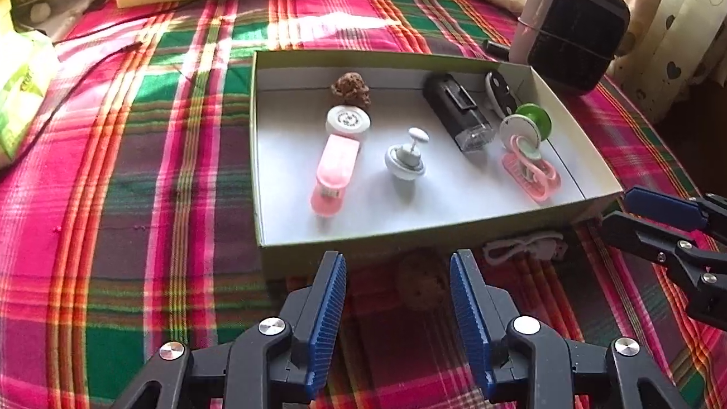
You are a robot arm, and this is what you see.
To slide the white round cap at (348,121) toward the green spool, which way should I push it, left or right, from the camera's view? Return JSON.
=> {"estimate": "right"}
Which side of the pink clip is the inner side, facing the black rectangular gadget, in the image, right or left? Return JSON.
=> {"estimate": "right"}
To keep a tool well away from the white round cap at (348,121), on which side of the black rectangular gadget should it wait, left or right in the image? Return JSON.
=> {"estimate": "right"}
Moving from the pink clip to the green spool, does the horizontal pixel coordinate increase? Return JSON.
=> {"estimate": "yes"}
